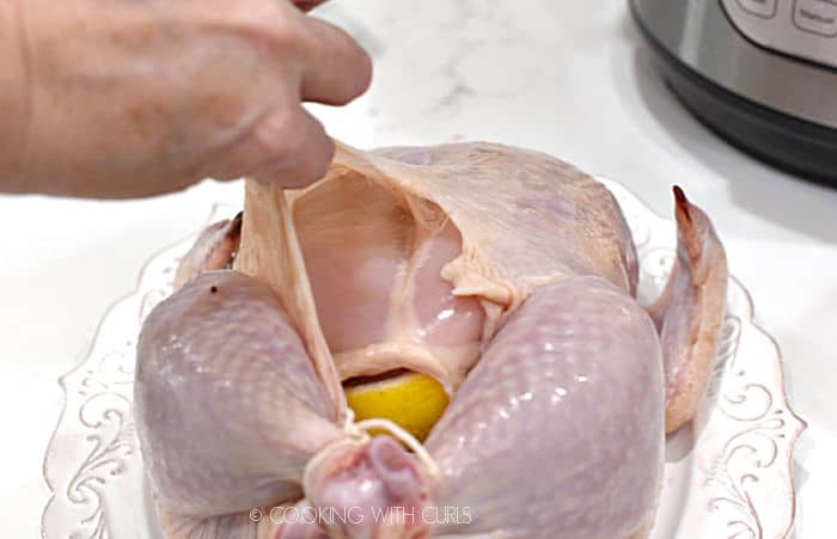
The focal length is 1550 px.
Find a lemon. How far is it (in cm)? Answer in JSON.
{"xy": [399, 400], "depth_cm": 69.0}
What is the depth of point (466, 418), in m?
0.637
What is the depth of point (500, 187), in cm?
78.8
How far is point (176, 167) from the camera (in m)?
0.577
